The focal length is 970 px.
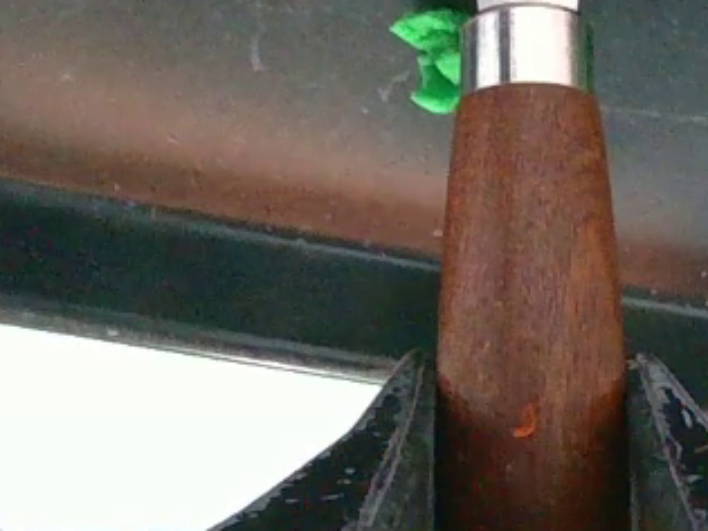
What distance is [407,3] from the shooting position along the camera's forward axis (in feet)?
0.575

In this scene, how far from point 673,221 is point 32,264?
0.402 feet

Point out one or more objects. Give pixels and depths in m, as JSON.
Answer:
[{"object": "spatula", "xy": [533, 237], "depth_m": 0.123}]

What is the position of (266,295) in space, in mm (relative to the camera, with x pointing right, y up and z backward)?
(-16, -6, -193)

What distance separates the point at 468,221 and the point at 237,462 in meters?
0.120

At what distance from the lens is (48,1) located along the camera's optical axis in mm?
187

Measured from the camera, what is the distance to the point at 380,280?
0.196 metres

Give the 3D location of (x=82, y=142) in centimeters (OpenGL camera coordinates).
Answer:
(-5.1, 2.4, -19.9)

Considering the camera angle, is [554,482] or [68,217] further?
[68,217]

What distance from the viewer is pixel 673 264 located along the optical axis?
18.9 cm

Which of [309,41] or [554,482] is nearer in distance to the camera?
[554,482]

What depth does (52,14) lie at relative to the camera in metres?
0.188

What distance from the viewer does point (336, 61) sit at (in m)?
0.183

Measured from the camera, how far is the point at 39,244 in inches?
7.83

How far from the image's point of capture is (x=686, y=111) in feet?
0.573

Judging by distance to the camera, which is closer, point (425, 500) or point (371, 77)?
point (425, 500)

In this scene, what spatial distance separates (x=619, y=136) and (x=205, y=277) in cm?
8.4

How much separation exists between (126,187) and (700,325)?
11.8cm
